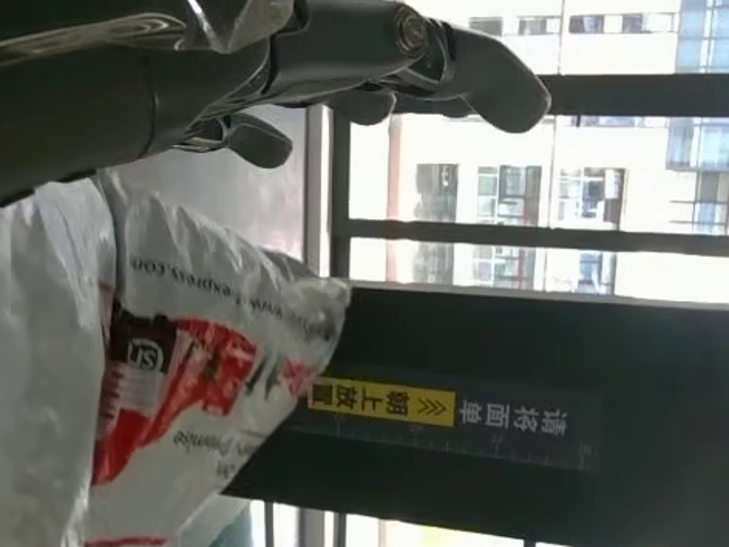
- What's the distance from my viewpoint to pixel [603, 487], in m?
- 0.371 metres
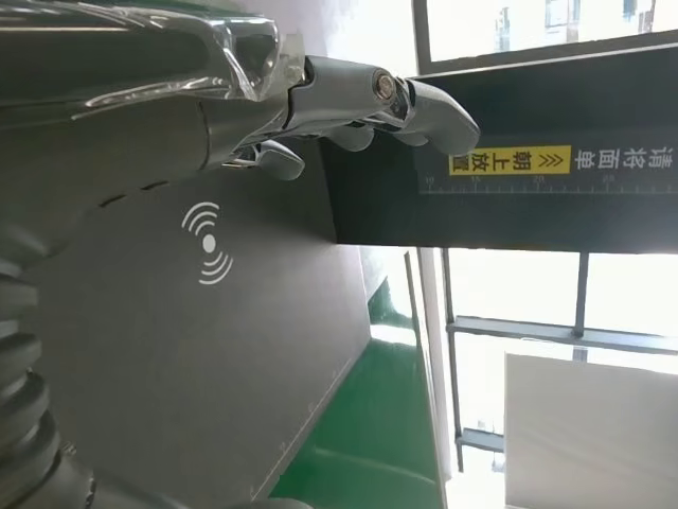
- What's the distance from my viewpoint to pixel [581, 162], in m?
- 0.321 metres
